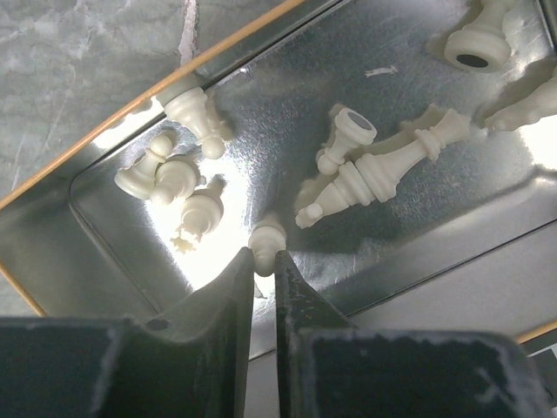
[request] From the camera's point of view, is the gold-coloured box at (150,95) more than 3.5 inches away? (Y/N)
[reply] Y
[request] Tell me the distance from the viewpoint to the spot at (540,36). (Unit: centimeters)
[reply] 12.5 centimeters
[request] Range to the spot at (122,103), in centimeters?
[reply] 14.6 centimeters
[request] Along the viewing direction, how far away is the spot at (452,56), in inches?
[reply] 4.9 inches
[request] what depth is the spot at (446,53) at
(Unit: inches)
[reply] 4.9 inches
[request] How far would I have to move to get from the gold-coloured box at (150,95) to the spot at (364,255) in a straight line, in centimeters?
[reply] 10.4 centimeters
